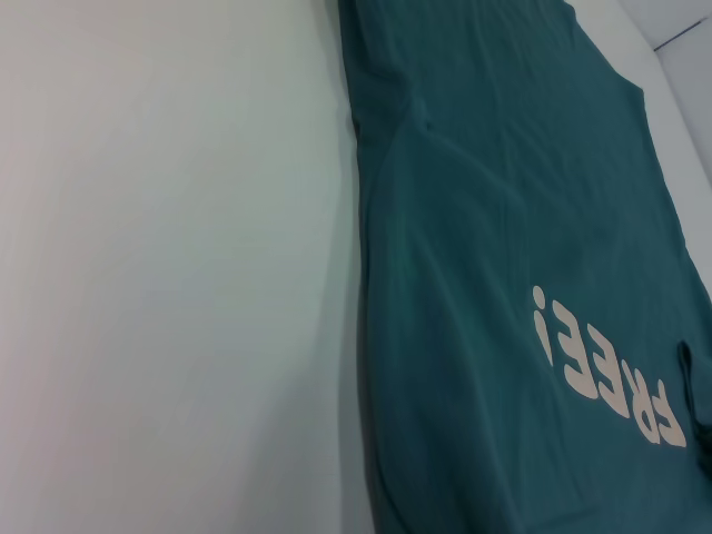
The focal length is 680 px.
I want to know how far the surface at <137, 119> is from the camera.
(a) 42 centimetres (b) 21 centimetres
b
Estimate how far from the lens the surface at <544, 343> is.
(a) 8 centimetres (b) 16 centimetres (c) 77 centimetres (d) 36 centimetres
d
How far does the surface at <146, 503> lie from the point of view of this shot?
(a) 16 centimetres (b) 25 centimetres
a
